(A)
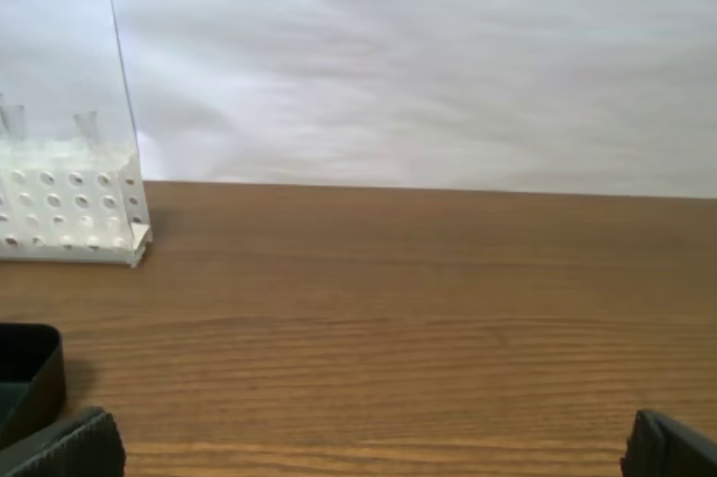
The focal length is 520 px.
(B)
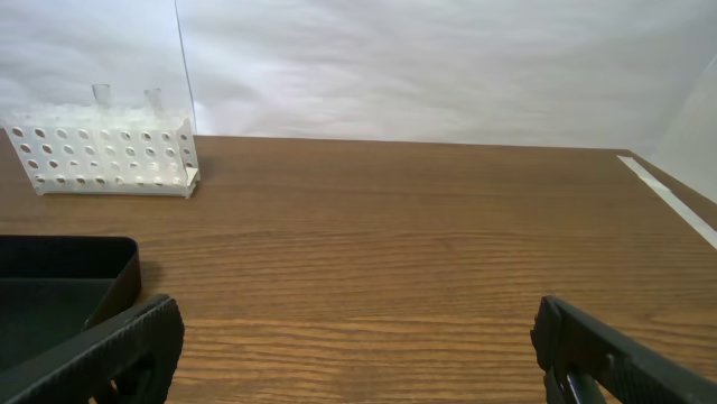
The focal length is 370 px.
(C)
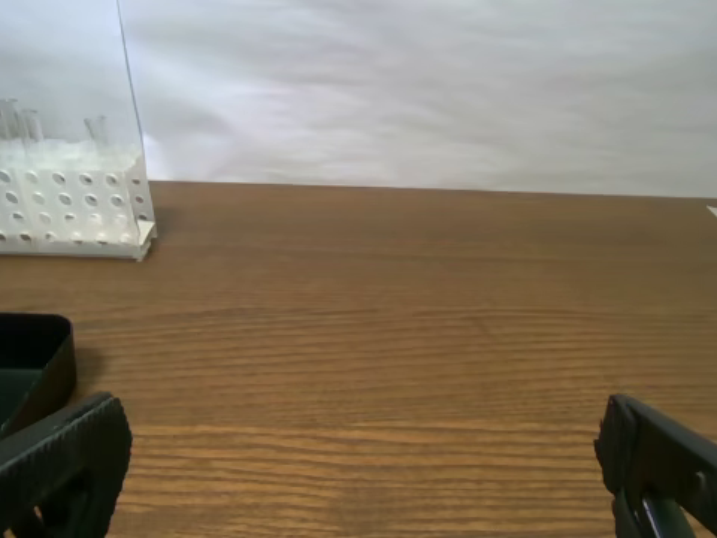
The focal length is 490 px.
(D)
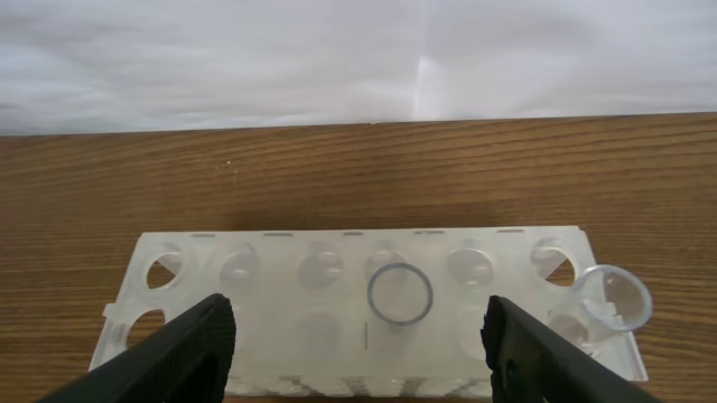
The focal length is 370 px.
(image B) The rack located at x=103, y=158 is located 0.440 metres from the end effector's fingertips.
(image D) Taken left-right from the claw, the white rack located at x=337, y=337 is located 0.009 metres left.
